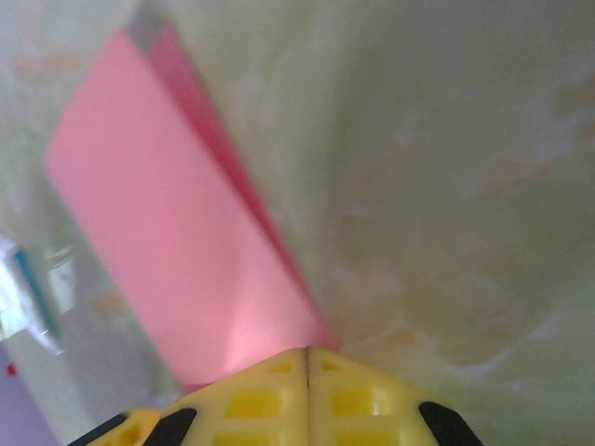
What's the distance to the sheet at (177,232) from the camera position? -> Approximately 11 centimetres.
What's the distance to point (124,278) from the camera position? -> Approximately 16 centimetres.
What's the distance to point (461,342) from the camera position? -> Approximately 7 centimetres.
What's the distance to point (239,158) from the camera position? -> Approximately 9 centimetres.
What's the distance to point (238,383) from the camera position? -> Approximately 7 centimetres.
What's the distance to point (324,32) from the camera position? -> Approximately 6 centimetres.
